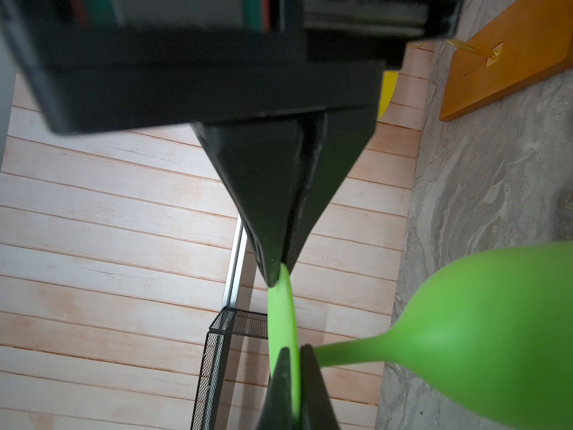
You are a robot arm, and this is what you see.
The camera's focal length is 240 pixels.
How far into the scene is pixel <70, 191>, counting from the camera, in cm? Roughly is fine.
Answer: Somewhere near 57 centimetres.
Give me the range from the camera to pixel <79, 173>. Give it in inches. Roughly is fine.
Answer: About 23 inches.
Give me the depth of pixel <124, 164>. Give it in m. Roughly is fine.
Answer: It's 0.58 metres away.
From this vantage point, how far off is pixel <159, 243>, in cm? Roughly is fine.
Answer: It's roughly 57 centimetres from the lens.
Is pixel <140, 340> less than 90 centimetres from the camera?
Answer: Yes
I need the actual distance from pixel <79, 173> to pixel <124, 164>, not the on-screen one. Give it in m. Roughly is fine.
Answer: Best guess: 0.10 metres.
